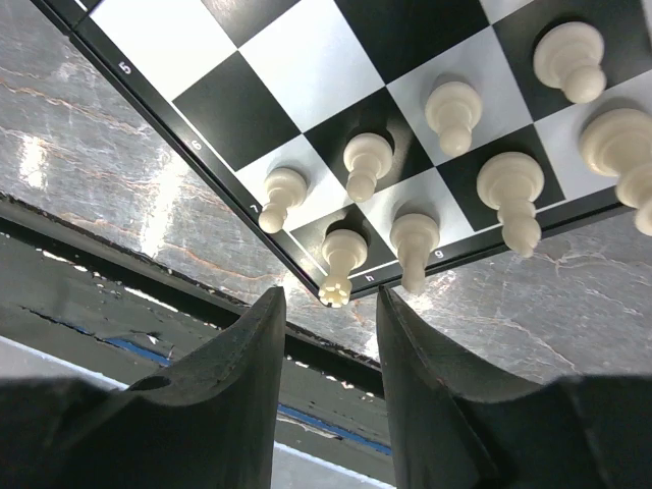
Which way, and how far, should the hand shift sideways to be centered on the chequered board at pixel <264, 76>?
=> left 1.9 cm
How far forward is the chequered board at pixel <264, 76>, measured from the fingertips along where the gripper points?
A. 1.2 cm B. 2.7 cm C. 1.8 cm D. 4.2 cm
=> D.
